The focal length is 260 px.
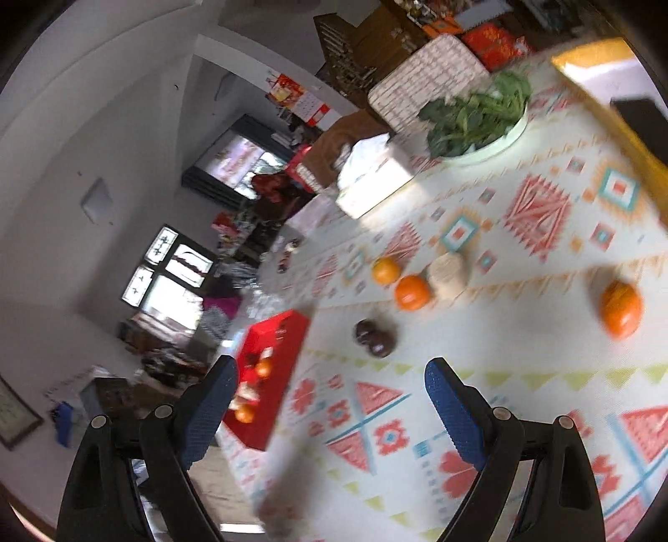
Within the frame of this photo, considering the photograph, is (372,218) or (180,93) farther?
(180,93)

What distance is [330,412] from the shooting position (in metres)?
0.266

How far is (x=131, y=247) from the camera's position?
13.527 feet

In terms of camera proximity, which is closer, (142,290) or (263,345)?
(263,345)

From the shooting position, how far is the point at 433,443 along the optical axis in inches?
6.03

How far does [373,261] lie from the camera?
36.3 cm

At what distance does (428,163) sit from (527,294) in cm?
31.0

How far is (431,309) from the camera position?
23.0 centimetres

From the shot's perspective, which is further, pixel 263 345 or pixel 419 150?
pixel 263 345

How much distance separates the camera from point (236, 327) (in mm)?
891

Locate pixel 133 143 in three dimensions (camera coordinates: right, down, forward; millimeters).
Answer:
(-2972, -2198, 2548)

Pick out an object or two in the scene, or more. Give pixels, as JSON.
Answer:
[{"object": "small orange", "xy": [621, 307]}]

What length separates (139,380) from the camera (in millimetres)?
2072

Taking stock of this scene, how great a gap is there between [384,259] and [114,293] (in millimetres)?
5538

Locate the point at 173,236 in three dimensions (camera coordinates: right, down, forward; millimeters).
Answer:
(-3370, -1114, 4720)

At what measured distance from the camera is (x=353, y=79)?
8.986 feet

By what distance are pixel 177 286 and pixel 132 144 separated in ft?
9.847

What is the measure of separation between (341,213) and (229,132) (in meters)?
7.068
